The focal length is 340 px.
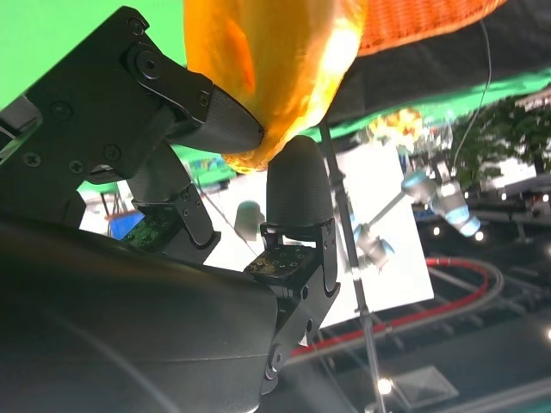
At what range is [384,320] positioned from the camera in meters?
3.961

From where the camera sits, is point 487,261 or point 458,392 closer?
point 458,392

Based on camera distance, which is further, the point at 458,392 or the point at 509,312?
the point at 509,312

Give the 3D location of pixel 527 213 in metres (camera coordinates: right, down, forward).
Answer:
(3.894, 0.129, 5.231)

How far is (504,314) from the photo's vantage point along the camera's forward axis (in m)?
3.568

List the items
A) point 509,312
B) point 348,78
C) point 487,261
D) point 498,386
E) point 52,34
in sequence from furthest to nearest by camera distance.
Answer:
point 487,261, point 509,312, point 498,386, point 348,78, point 52,34

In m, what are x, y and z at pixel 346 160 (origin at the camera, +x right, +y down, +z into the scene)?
(0.357, -0.246, 1.822)

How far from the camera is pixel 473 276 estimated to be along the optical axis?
4704 mm

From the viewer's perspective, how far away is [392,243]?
1910mm

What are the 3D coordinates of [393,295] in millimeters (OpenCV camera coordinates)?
(647, 519, 1925)

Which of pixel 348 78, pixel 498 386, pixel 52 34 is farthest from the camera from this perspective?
pixel 498 386

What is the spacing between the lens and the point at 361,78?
84.5 centimetres

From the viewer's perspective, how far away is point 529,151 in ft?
11.869

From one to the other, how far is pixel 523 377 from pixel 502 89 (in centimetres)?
270.2

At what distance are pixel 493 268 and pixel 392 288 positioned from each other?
3.755m

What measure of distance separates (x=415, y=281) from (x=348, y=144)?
1.117m

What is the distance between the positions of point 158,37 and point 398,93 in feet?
2.123

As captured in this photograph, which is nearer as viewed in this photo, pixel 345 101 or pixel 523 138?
pixel 345 101

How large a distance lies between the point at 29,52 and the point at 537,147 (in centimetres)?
446.3

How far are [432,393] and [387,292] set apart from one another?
132.4 cm

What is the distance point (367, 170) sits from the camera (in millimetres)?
1868

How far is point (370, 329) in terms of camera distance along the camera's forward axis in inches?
35.35

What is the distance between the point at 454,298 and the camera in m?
4.175
